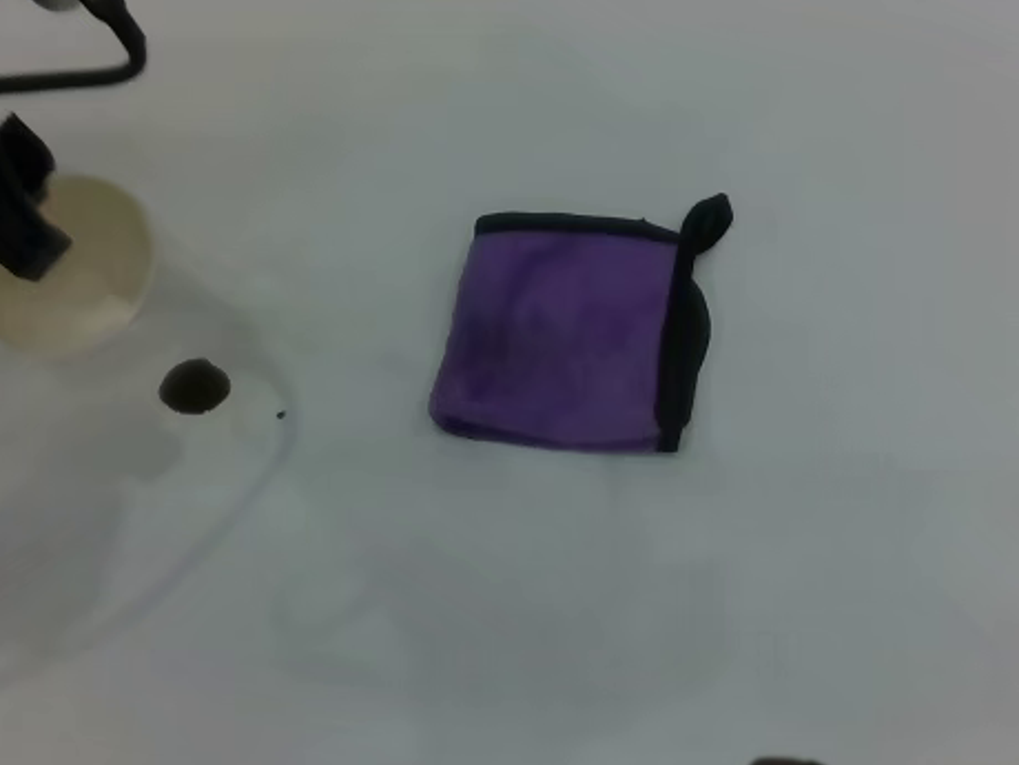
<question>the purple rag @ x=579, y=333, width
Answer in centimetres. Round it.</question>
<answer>11 centimetres, roughly.</answer>
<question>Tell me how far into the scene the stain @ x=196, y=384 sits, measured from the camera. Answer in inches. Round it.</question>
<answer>24 inches, roughly.</answer>
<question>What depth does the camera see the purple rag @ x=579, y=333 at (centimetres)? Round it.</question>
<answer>I'd estimate 59 centimetres.</answer>
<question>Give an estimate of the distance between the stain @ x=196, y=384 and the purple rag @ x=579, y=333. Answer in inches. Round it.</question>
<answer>7 inches or so.</answer>
